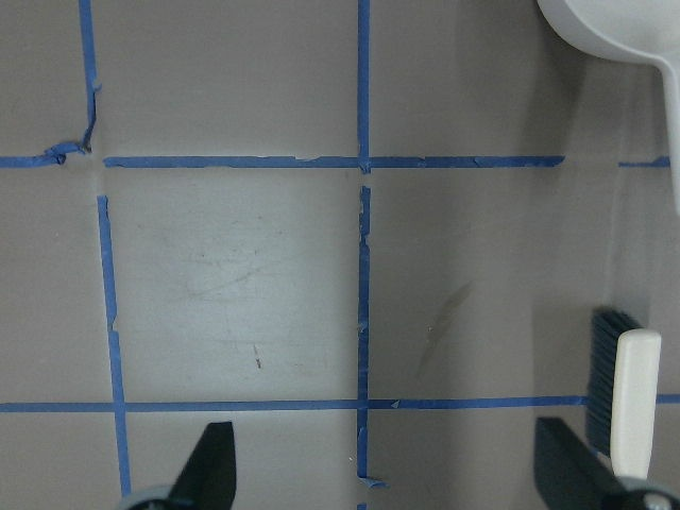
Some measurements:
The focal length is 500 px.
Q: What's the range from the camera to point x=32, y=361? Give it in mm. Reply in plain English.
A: 484 mm, roughly.
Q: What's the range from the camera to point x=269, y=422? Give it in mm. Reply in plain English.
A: 506 mm, roughly.
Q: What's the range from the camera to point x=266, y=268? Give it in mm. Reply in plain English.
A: 471 mm, roughly.
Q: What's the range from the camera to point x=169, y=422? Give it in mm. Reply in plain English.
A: 502 mm, roughly.
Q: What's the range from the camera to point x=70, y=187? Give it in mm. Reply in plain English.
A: 449 mm, roughly.
